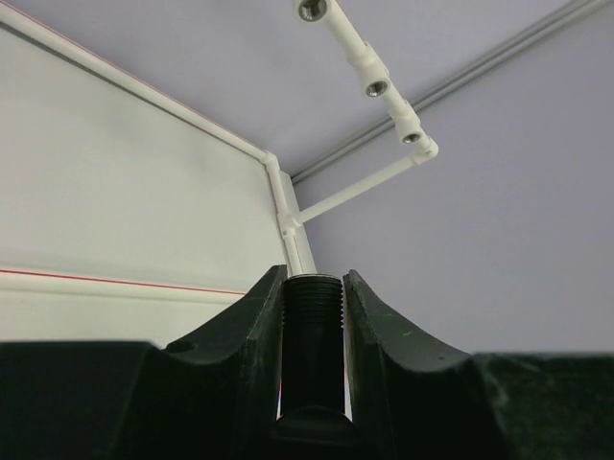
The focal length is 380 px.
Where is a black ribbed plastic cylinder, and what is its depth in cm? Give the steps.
Position in the image: (312, 352)
Endpoints: (312, 274), (312, 404)
Apparent size = 404 - 274 = 130 px
Physical size ~ 3.9 cm
Distance from the camera = focal length * physical size / apparent size = 380 * 3.9 / 130 = 11.4 cm
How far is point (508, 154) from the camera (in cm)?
81.1
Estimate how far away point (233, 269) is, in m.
0.69
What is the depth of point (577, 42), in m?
0.78
